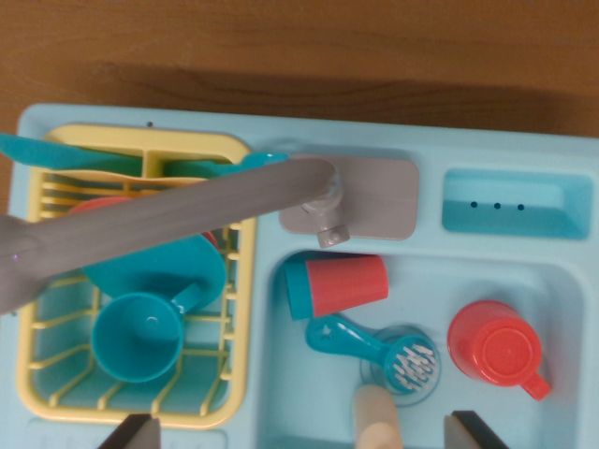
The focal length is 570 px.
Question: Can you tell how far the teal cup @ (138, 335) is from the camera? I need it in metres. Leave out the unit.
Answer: 0.410

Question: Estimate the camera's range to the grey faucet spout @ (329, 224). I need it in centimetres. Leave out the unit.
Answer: 30.8

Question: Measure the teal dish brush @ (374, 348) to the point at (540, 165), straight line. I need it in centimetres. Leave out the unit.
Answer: 16.6

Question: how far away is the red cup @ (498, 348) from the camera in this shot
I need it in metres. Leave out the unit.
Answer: 0.376

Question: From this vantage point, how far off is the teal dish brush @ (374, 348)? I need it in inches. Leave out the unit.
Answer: 16.1

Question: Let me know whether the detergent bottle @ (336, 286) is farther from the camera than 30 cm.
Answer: Yep

